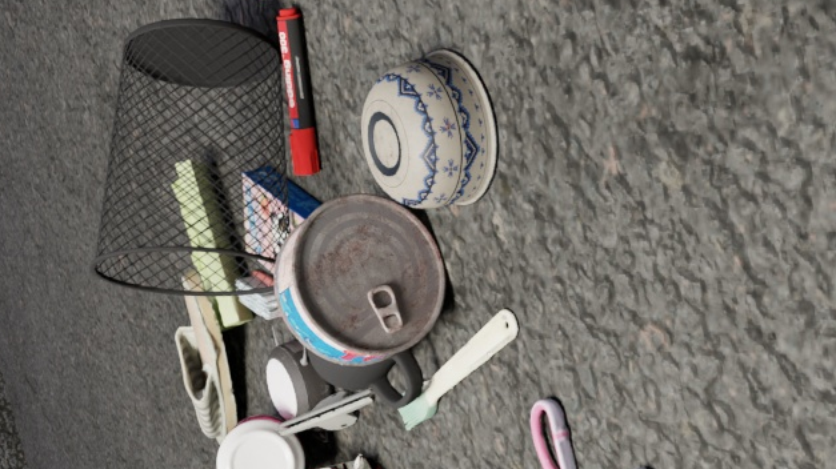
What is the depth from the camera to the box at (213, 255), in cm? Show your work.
Opposite edges: (181, 160), (234, 327)
True size across the line of sight ≈ 19.7 cm
Size in pixels = √((234 - 181)² + (327 - 160)²) = 175 px
Focal length ≈ 1220 px
Depth = focal length · true size / size in pixels = 1220 · 19.7 / 175 = 137.3 cm
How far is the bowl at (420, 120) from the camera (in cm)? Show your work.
Opposite edges: (429, 51), (428, 209)
True size across the line of sight ≈ 11.6 cm
Size in pixels = √((429 - 428)² + (209 - 51)²) = 158 px
Depth = focal length · true size / size in pixels = 1220 · 11.6 / 158 = 89.6 cm
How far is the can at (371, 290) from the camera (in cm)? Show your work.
Opposite edges: (274, 279), (446, 279)
True size across the line of sight ≈ 13.6 cm
Size in pixels = 446 - 274 = 172 px
Depth = focal length · true size / size in pixels = 1220 · 13.6 / 172 = 96.5 cm
